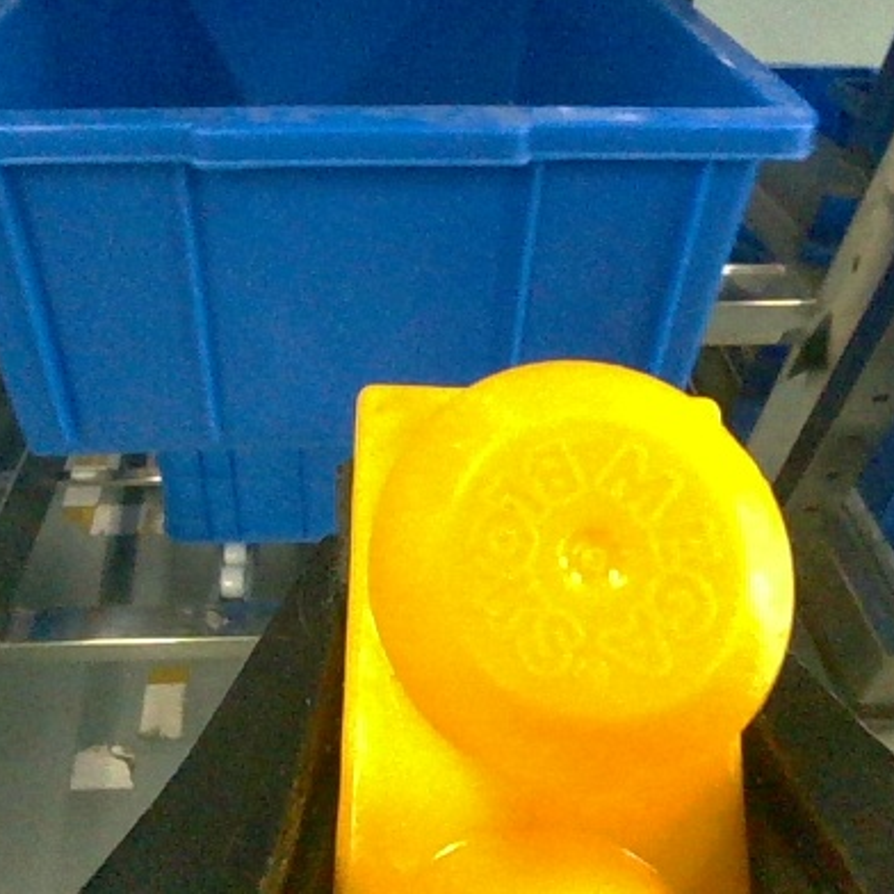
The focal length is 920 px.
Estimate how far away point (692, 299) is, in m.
0.406
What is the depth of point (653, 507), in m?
0.065
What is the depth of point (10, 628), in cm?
86.4
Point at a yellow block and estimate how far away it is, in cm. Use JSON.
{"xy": [562, 623], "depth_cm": 6.3}
